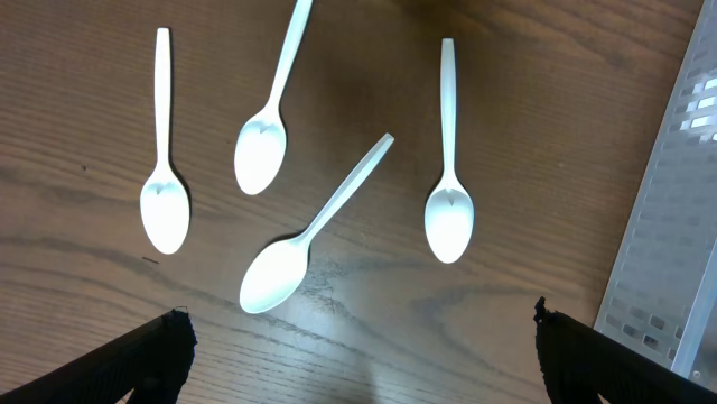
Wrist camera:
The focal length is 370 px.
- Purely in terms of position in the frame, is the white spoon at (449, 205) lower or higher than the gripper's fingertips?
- higher
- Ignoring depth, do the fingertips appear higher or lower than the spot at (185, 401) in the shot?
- higher
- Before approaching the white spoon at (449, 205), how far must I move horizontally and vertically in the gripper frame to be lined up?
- right: 69 mm / down: 53 mm
